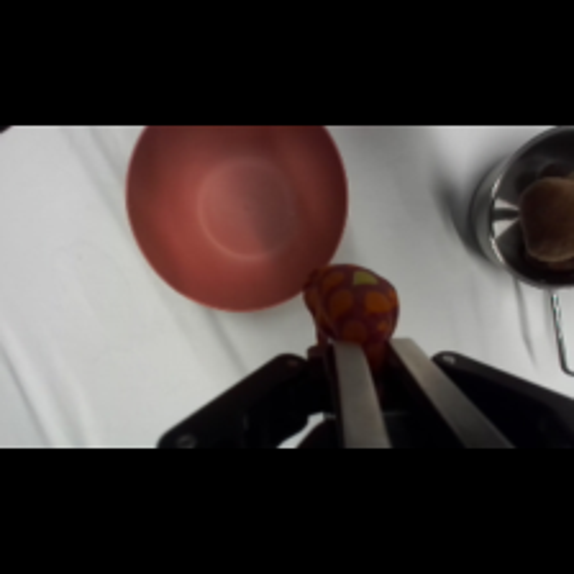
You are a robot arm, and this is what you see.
the red ball seen at (352, 303) distance from lens (cm) = 13
distance between the white table seen at (78, 347) and the red ball seen at (352, 303) (cm) = 33
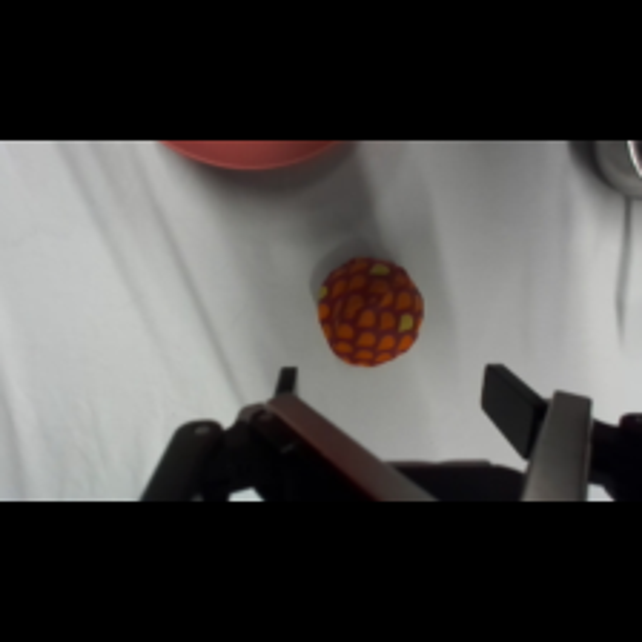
the surface at (520, 219) distance from lens (cm) = 25
distance between the surface at (417, 265) and the red ball seen at (371, 310) (cm) = 7
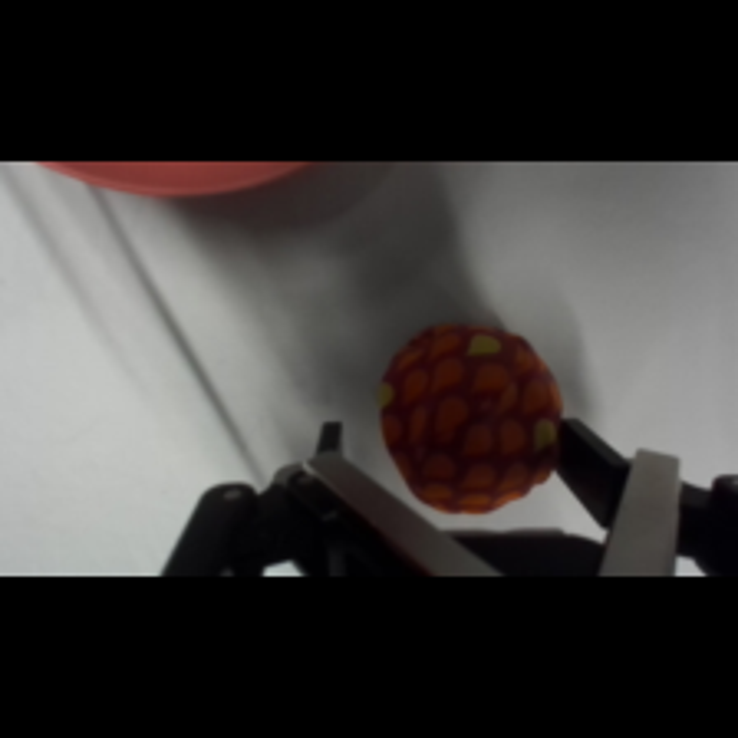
the surface at (189, 436) distance from lens (cm) = 19
distance between the red ball seen at (472, 416) and the surface at (156, 528) (cm) = 18
